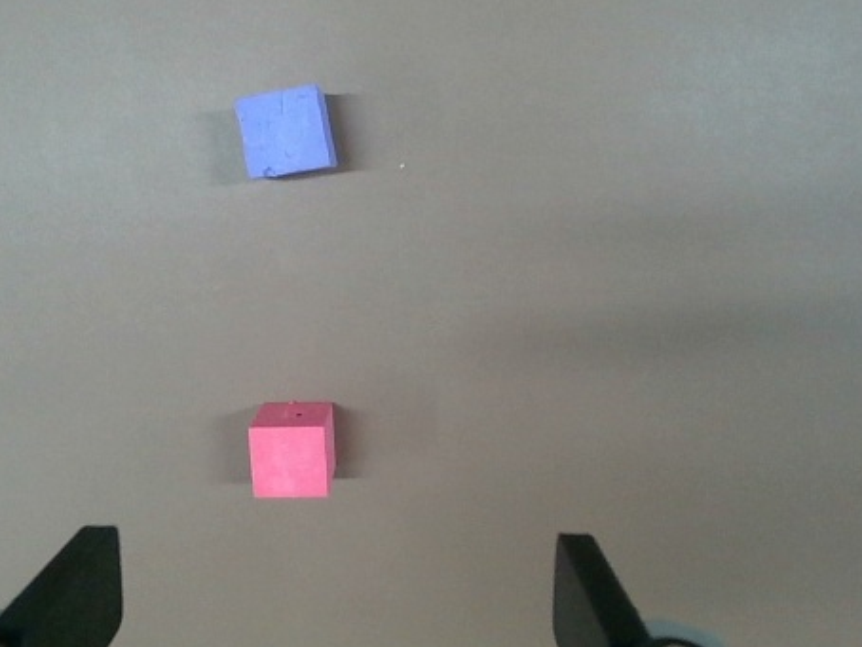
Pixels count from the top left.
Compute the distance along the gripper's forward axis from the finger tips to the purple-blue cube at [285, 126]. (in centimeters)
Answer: 38.4
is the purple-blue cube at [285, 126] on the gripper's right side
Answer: No
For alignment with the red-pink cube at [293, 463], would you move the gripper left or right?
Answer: left
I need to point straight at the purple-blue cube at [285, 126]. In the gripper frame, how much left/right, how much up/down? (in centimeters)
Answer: left: 6.3; up: 15.3
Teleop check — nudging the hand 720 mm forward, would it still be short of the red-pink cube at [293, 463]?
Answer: No
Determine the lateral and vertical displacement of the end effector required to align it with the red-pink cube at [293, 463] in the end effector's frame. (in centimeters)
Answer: left: 6.3; down: 10.4
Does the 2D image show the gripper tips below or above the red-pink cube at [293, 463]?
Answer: Below
